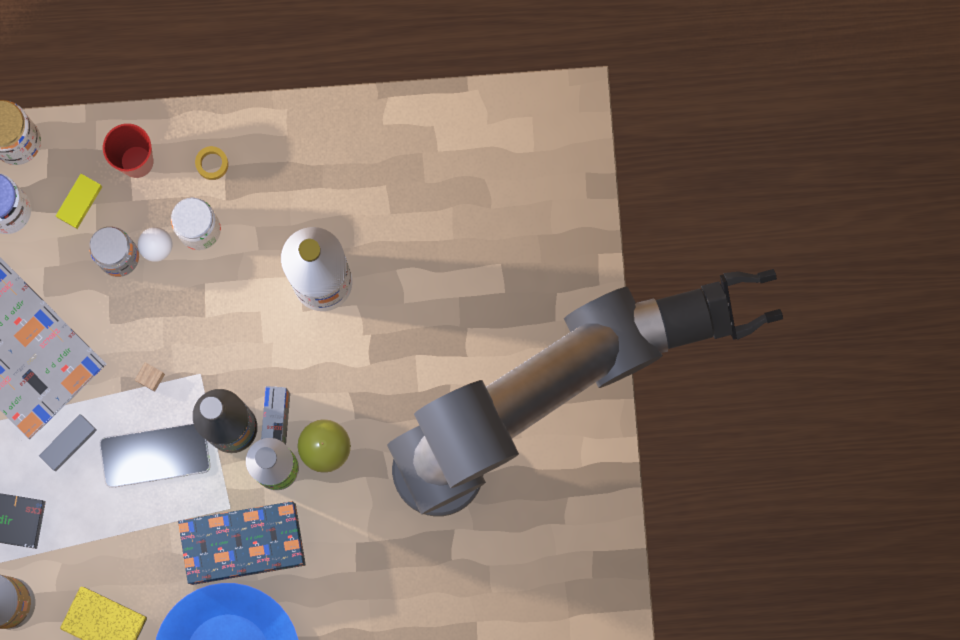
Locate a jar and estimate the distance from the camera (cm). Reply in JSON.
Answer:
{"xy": [114, 251], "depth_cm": 386.6}

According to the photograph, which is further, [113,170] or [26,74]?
[26,74]

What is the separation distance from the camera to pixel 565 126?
399.7 cm

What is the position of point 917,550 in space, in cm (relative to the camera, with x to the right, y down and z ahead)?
(76.4, 40.2, 467.2)

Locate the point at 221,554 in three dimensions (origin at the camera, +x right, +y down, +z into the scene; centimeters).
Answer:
(-37.2, 33.7, 385.0)

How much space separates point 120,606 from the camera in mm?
3877

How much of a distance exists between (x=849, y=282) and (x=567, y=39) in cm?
66.4

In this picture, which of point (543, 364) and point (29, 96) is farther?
point (29, 96)

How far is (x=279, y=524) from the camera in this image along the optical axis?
385.5 cm

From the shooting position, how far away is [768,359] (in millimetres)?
4716

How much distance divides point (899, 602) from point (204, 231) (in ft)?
4.960

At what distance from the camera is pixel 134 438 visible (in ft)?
12.889

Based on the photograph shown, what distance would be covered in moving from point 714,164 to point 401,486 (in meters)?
1.143

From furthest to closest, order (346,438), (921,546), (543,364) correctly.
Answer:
(921,546), (346,438), (543,364)

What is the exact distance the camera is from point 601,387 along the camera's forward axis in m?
3.808

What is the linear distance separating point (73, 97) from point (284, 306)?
39.40 inches

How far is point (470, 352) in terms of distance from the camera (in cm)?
395.3

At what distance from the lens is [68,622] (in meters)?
3.874
